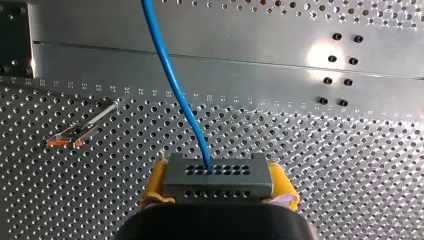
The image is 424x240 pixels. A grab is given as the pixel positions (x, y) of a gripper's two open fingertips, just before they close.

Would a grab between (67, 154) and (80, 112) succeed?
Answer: Yes

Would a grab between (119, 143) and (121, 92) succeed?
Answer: No

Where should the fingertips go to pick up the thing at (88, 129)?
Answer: [[74, 157], [77, 109]]

